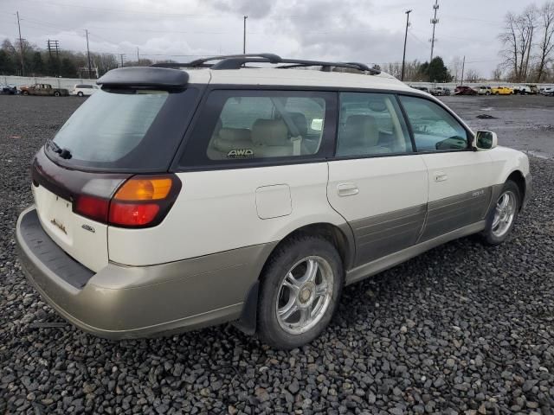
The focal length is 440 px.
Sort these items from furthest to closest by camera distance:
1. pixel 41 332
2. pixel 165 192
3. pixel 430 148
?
pixel 430 148, pixel 41 332, pixel 165 192

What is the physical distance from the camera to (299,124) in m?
2.70

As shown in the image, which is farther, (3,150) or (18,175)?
(3,150)

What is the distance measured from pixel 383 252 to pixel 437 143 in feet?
3.66

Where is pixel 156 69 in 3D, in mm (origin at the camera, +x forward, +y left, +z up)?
(2238, 621, 710)

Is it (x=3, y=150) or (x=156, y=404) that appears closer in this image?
(x=156, y=404)

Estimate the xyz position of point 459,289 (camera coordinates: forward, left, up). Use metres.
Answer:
(3.59, -1.50, -0.67)

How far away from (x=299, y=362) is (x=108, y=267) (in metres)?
1.28

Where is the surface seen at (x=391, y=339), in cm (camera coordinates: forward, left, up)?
(287, -76, -87)

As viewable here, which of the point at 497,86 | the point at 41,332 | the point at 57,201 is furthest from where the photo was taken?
the point at 497,86

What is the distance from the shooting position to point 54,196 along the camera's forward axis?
240 cm

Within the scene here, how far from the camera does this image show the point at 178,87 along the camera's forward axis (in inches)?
86.7

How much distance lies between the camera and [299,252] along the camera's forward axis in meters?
2.54

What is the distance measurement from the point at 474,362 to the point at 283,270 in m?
1.31

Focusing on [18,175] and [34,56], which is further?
[34,56]

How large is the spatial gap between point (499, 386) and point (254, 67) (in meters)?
2.39

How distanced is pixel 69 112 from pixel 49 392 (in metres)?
24.0

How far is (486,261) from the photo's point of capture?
4.16m

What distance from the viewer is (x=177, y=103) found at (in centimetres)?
217

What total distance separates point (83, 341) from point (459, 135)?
11.1ft

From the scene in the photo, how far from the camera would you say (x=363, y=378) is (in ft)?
8.17

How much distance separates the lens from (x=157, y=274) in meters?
2.02

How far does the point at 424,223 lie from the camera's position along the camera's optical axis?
3.40m
